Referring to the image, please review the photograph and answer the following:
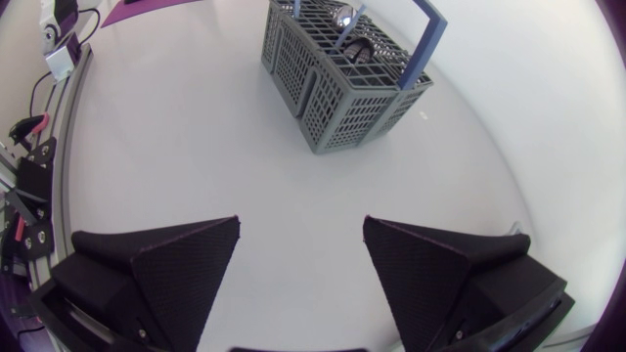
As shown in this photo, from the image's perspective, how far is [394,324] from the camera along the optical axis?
19.9 cm

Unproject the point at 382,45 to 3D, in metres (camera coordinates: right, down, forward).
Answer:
(0.103, -0.156, 0.247)

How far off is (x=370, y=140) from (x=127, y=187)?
0.331 meters

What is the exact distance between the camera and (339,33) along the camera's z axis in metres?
0.235

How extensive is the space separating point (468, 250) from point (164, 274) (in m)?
0.078

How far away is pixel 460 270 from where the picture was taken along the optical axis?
0.041 metres

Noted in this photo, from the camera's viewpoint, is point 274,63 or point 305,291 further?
point 274,63

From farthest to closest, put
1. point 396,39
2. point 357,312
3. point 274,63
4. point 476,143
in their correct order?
point 396,39
point 476,143
point 274,63
point 357,312

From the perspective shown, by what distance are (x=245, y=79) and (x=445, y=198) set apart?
1.225ft

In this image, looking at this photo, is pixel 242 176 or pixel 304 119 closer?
pixel 242 176

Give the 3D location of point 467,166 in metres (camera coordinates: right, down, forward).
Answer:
(0.331, 0.004, 0.365)

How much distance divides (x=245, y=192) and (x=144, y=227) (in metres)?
0.125

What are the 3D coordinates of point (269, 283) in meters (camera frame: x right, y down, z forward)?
(-0.035, 0.118, 0.198)

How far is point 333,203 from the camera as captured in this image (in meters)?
0.258

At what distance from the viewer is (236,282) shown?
191 mm

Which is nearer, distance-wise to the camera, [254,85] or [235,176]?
[235,176]

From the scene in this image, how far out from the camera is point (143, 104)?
25.7cm

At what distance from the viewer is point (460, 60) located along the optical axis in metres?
0.483

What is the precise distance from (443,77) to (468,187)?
37.7 centimetres

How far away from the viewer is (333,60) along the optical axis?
0.658ft

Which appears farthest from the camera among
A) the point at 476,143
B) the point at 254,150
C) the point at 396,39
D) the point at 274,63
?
the point at 396,39

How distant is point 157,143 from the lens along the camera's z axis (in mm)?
237

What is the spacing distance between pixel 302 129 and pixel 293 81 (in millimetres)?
64
